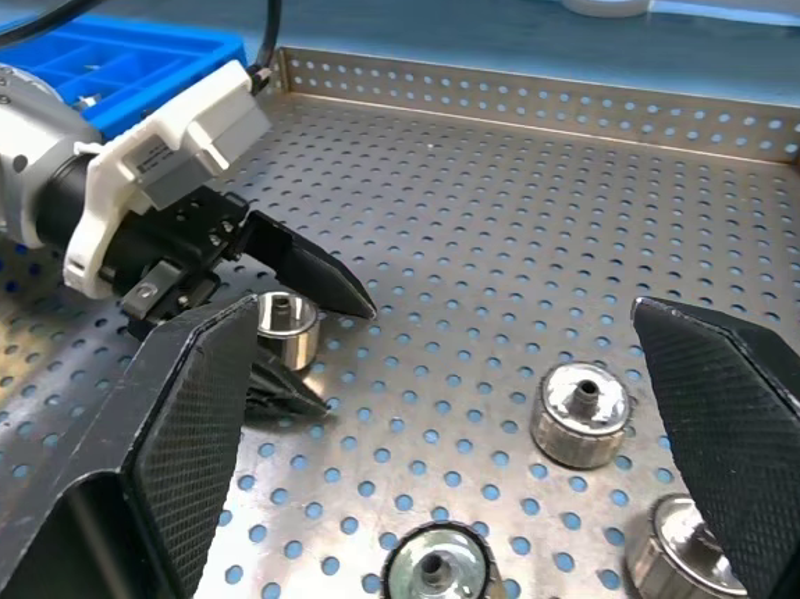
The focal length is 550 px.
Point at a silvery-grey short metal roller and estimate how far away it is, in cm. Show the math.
Pixel: (580, 407)
Edges: (566, 464), (594, 366)
Size in pixels = √((594 - 566)² + (464 - 366)²) = 102 px
Actual size ≈ 3.9 cm
Depth = focal length × actual size / size in pixels = 550 × 3.9 / 102 = 21.0 cm
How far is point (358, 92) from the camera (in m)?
0.45
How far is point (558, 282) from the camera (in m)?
0.28
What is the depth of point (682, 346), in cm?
8.7
